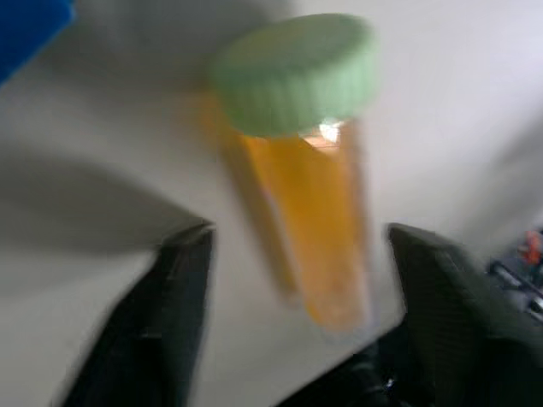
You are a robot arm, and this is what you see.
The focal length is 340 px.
Is the distance from the camera to pixel (524, 162) smaller than the distance from the camera to pixel (263, 250)? Return a boolean. -> false
Work out how far pixel (423, 190) is from the camera's viewpoint. Round it. Don't use digits. -> sixteen centimetres
Of the two, pixel (128, 201) and pixel (23, 90), which is closest to the camera? -> pixel (23, 90)
At what distance from the camera does pixel (48, 191) appear? Round it. Don't use digits. -> eight centimetres
How far is pixel (14, 150) from where the picture was taken? Round it. Don't use digits. -> seven centimetres
